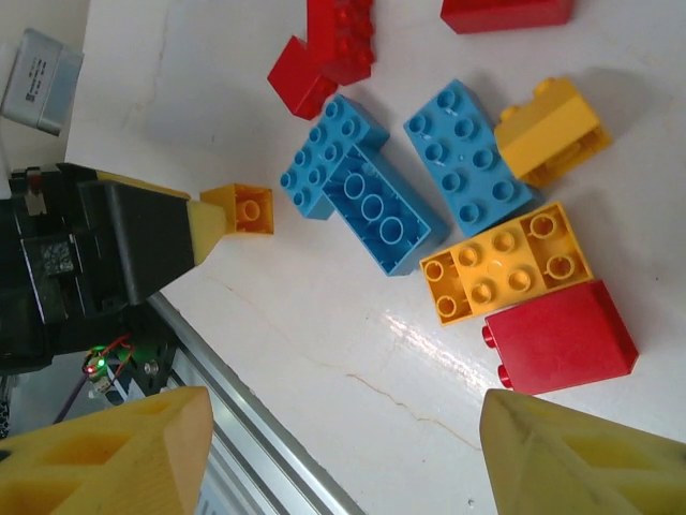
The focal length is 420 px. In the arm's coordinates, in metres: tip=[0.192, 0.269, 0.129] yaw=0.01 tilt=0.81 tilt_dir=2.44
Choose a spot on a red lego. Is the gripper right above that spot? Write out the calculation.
Red lego: pixel (485, 21)
Where the gripper would land: (496, 346)
Error right in the image ~ -0.005 m
Error up in the image ~ 0.137 m
Image right, in the arm's axes = (cos(yaw), sin(yaw)) = (cos(0.01), sin(0.01)) = (1.000, 0.010)
Image up, in the arm's axes = (-sin(yaw), cos(yaw)) = (-0.010, 1.000)
Move = error right * image right + error up * image up = -0.005 * (1.000, 0.010) + 0.137 * (-0.010, 1.000) = (-0.006, 0.137) m
Target = tip + move = (0.192, 0.269) + (-0.006, 0.137) = (0.186, 0.406) m
Distance to move = sqrt((-0.006)**2 + 0.137**2) = 0.137 m
Lined up (within 0.02 m)? 0.137 >= 0.02, so no
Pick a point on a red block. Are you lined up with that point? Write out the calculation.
Red block: pixel (565, 338)
Where the gripper would land: (496, 346)
Error right in the image ~ 0.028 m
Error up in the image ~ 0.008 m
Image right, in the arm's axes = (cos(yaw), sin(yaw)) = (cos(0.01), sin(0.01)) = (1.000, 0.010)
Image up, in the arm's axes = (-sin(yaw), cos(yaw)) = (-0.010, 1.000)
Move = error right * image right + error up * image up = 0.028 * (1.000, 0.010) + 0.008 * (-0.010, 1.000) = (0.028, 0.008) m
Target = tip + move = (0.192, 0.269) + (0.028, 0.008) = (0.220, 0.277) m
Distance to move = sqrt(0.028**2 + 0.008**2) = 0.029 m
Lined up (within 0.02 m)? 0.029 >= 0.02, so no
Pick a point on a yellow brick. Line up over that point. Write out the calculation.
Yellow brick: pixel (547, 136)
Where the gripper would land: (496, 346)
Error right in the image ~ 0.023 m
Error up in the image ~ 0.078 m
Image right, in the arm's axes = (cos(yaw), sin(yaw)) = (cos(0.01), sin(0.01)) = (1.000, 0.010)
Image up, in the arm's axes = (-sin(yaw), cos(yaw)) = (-0.010, 1.000)
Move = error right * image right + error up * image up = 0.023 * (1.000, 0.010) + 0.078 * (-0.010, 1.000) = (0.022, 0.078) m
Target = tip + move = (0.192, 0.269) + (0.022, 0.078) = (0.214, 0.347) m
Distance to move = sqrt(0.022**2 + 0.078**2) = 0.081 m
Lined up already (within 0.02 m)? 0.081 >= 0.02, so no
